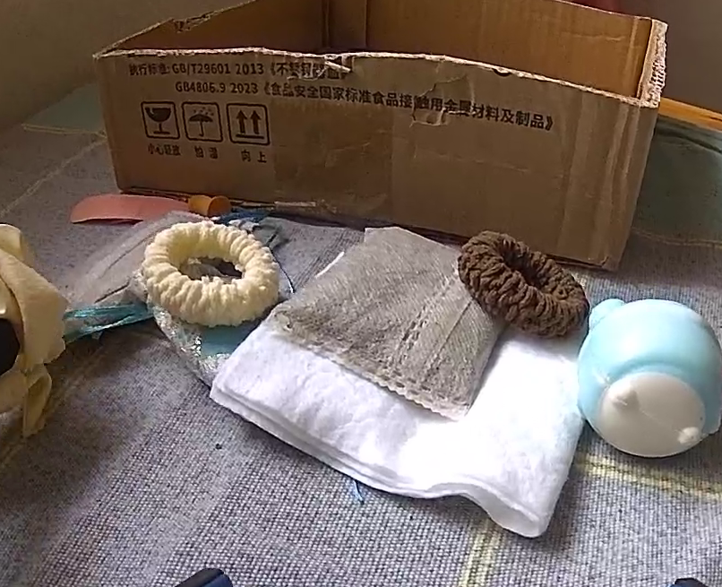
1. Give the depth of the point at column 416, row 515 relative to the camera. Use cm.
17.6
2. How far into the scene is the point at column 286, row 81, counting from the camera? Use cm.
26.8
3. What distance is the point at column 210, row 296 from the camera at? Use cm.
20.6
4. Under 30 cm from the camera, the point at column 636, row 344?
yes
